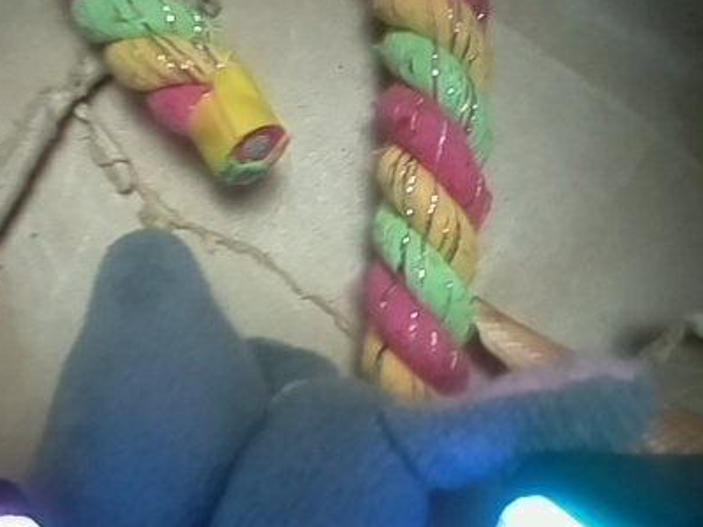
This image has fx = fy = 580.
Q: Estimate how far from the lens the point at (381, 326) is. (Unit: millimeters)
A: 95 mm
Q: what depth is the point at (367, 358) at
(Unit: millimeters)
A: 97 mm
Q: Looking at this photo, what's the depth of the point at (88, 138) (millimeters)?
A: 99 mm
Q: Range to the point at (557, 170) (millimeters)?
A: 107 mm
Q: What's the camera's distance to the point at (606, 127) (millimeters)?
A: 109 mm
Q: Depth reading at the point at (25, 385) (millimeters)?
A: 93 mm
